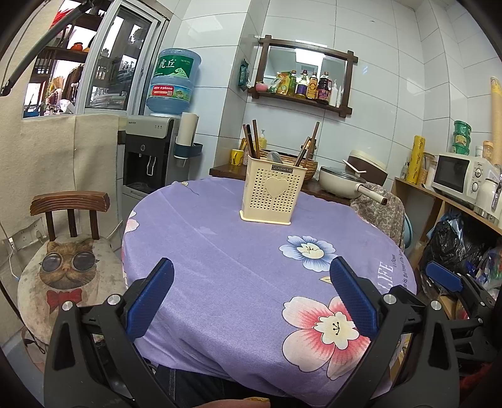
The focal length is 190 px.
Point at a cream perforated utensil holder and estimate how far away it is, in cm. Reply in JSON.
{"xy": [272, 186], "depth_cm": 46.0}
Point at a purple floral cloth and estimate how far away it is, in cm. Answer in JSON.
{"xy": [251, 310], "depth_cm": 21.9}
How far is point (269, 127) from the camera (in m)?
1.37
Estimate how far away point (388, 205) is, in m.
0.89
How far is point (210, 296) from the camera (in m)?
0.23
